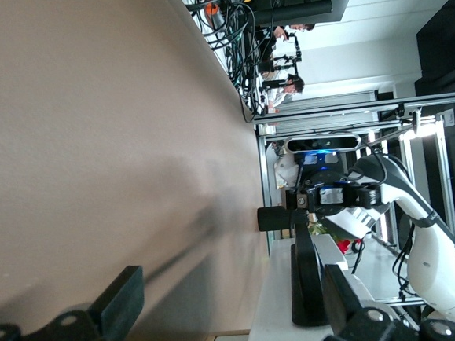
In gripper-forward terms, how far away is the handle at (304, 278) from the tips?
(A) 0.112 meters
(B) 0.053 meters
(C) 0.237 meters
A
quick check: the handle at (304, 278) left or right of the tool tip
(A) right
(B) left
A
